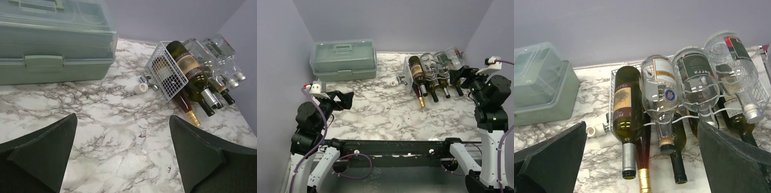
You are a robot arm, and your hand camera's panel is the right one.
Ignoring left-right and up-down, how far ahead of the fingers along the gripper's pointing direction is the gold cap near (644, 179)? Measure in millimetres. ~72 mm
